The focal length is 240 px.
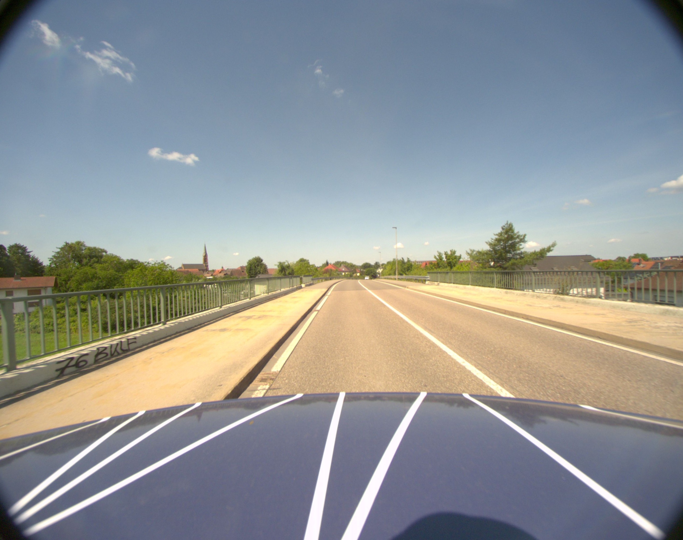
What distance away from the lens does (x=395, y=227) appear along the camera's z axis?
118 ft

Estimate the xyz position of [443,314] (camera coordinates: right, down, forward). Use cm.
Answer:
(355, 147, 847)

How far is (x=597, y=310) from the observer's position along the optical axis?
283 inches

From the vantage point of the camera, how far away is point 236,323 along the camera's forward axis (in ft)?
24.2

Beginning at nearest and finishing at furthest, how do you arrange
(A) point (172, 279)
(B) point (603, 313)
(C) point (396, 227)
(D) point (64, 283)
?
(B) point (603, 313), (C) point (396, 227), (A) point (172, 279), (D) point (64, 283)

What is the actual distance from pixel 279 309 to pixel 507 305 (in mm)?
8813

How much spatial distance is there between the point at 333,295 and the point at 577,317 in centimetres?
1255

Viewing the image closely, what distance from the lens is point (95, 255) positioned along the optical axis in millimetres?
79979

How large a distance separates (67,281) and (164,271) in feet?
183

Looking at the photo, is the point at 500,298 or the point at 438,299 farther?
the point at 438,299

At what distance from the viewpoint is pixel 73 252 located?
7462cm

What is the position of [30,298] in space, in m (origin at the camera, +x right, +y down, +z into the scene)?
(-72.52, 6.01, 55.70)

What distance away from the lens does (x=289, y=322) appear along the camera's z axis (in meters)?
7.40

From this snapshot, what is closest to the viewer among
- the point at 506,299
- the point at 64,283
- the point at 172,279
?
the point at 506,299

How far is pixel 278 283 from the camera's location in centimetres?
1485

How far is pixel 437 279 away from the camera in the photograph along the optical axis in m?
20.5

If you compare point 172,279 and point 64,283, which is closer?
point 172,279

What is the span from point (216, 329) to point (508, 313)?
8.67 metres

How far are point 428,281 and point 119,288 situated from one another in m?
91.5

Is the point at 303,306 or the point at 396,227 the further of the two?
the point at 396,227

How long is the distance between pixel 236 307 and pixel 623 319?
11559 millimetres

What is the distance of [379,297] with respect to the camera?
47.8 ft

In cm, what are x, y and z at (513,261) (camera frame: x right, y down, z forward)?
(1152, -77, 1619)
